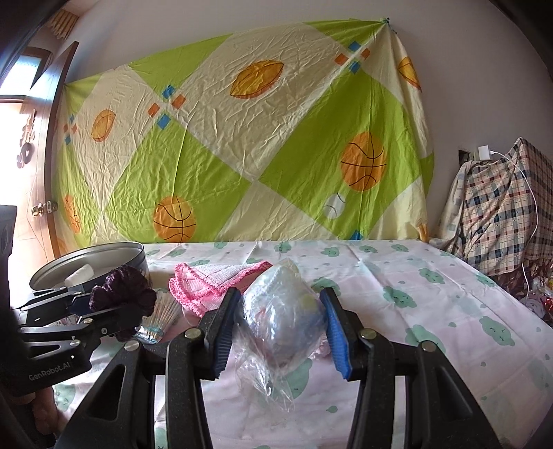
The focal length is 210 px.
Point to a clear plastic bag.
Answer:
(283, 321)

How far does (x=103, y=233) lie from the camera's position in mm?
589

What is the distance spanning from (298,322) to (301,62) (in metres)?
0.62

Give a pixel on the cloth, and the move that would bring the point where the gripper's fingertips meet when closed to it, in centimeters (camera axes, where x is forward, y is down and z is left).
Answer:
[211,280], offset (7.9, 0.7, 7.1)

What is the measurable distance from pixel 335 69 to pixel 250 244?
55.4cm

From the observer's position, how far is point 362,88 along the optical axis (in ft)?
1.47

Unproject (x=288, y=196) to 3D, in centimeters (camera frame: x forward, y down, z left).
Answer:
(56.0, -11.0, -2.6)

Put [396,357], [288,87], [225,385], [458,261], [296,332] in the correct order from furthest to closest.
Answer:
[288,87] > [458,261] > [225,385] > [296,332] > [396,357]

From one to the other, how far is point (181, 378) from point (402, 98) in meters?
0.70

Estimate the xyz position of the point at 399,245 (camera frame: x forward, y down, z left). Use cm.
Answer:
(50.3, 1.9, -32.0)

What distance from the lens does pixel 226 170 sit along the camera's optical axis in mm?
522

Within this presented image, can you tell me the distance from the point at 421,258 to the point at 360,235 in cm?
20.1

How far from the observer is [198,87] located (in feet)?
1.49

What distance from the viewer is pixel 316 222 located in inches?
22.45

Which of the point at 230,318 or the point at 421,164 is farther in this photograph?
the point at 421,164

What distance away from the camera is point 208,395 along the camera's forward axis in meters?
0.13

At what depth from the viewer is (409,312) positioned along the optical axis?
227 millimetres

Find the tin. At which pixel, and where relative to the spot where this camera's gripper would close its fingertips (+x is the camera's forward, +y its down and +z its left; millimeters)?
(97, 259), offset (238, 15, 436)

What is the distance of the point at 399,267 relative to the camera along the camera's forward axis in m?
0.37

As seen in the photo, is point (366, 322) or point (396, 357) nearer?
point (396, 357)
